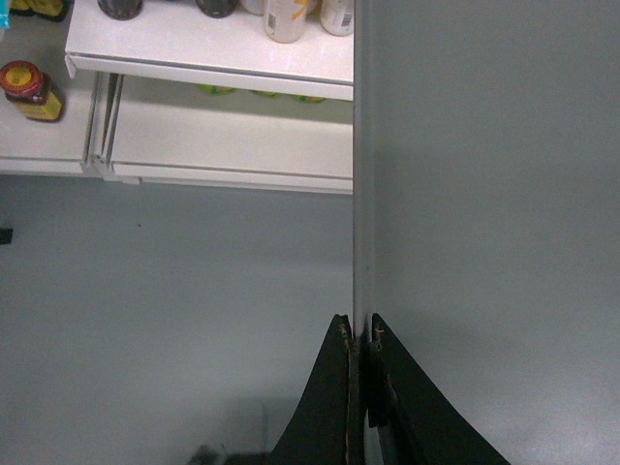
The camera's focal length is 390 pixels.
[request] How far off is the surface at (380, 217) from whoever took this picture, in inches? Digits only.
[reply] 4.8
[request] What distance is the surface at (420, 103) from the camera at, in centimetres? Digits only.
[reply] 13.0
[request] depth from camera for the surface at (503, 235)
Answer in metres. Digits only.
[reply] 0.116
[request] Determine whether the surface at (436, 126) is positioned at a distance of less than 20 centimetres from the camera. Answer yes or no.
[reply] yes
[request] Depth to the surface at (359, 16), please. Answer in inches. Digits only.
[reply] 4.8
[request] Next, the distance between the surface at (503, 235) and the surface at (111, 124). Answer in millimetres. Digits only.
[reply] 876
